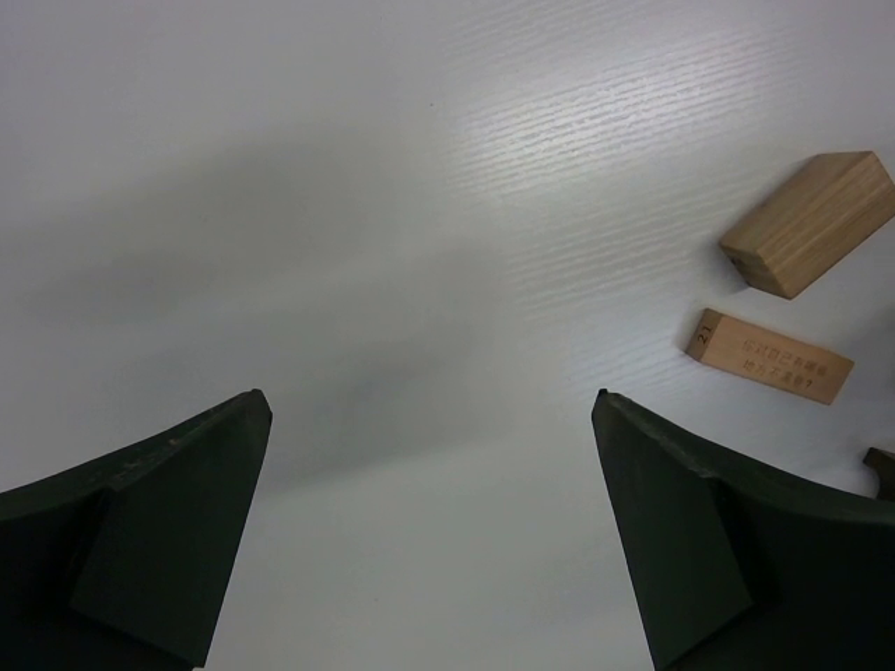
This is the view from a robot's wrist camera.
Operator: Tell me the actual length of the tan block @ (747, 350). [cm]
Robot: Roughly 7.7 cm at its longest.
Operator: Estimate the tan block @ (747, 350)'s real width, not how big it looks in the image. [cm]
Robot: Somewhere near 2.4 cm.
